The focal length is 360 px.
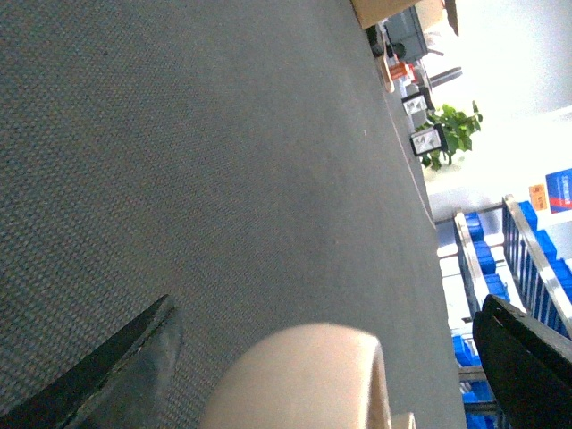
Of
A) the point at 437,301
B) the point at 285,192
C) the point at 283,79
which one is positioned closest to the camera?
the point at 285,192

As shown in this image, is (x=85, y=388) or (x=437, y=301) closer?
(x=85, y=388)

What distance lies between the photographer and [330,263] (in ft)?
0.984

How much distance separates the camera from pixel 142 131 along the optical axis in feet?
0.472

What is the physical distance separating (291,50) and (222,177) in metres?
0.223

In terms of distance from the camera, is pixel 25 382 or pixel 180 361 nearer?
pixel 25 382

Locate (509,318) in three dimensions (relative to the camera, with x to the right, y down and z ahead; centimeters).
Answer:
(5.2, 2.4, 8.6)

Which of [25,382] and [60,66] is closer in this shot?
[25,382]

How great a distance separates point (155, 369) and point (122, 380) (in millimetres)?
14

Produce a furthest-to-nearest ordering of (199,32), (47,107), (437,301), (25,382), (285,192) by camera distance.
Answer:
(437,301), (285,192), (199,32), (47,107), (25,382)

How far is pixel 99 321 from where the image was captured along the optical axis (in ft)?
0.360

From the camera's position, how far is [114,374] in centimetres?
7.1

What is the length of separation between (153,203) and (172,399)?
0.072 meters

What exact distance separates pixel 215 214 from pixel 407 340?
42.0cm

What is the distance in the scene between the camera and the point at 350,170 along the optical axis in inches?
17.46

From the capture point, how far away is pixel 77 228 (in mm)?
111

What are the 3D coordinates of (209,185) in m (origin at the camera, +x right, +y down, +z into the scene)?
(-0.041, -0.017, 0.174)

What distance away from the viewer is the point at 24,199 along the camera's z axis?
0.326 ft

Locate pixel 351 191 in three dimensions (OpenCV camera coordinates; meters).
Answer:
(0.067, -0.035, 0.419)

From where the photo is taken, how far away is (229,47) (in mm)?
231

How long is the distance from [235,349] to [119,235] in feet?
0.242

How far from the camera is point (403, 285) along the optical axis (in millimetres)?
572

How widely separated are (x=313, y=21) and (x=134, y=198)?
42.2 centimetres
